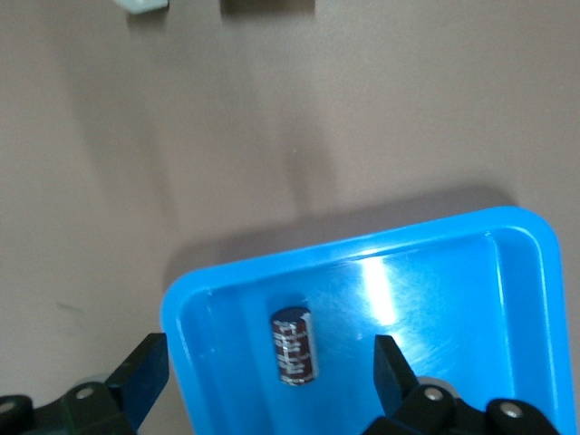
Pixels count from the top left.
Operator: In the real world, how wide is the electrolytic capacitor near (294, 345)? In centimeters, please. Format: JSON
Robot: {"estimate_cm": 2.6}
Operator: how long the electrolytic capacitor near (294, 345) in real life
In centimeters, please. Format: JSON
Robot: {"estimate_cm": 5.3}
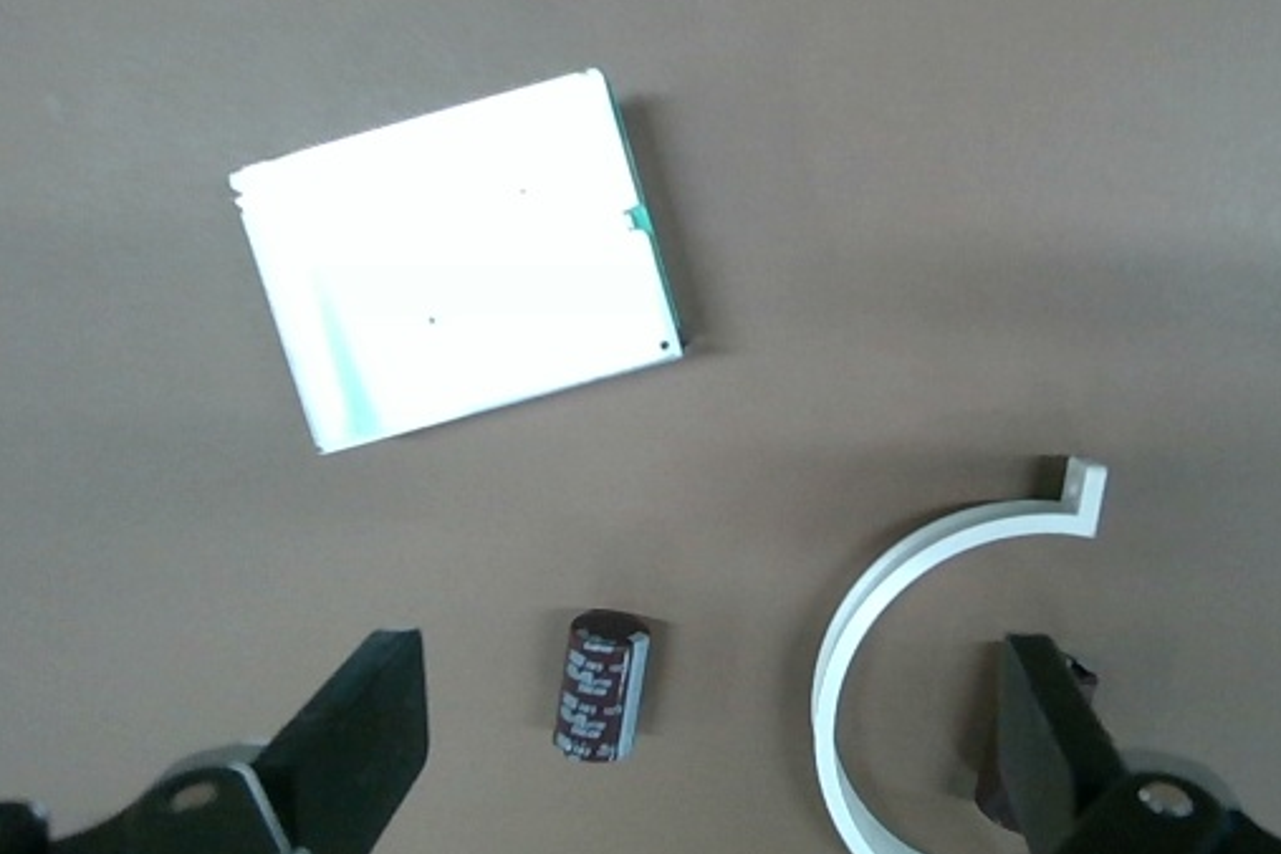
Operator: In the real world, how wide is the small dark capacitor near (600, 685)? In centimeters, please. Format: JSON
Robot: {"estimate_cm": 3.0}
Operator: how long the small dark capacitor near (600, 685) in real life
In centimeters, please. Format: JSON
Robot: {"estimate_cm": 5.2}
